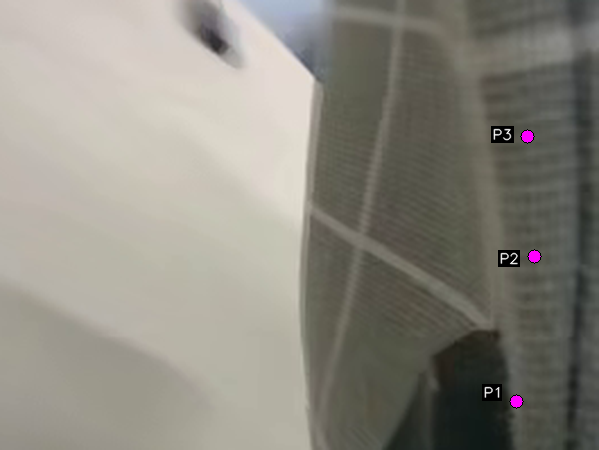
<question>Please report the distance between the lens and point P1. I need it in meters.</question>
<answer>Around 0.062m</answer>
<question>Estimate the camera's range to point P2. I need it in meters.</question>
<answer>Around 0.062m</answer>
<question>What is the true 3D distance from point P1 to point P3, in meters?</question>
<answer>Around 0.019m</answer>
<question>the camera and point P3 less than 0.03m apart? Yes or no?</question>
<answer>No</answer>
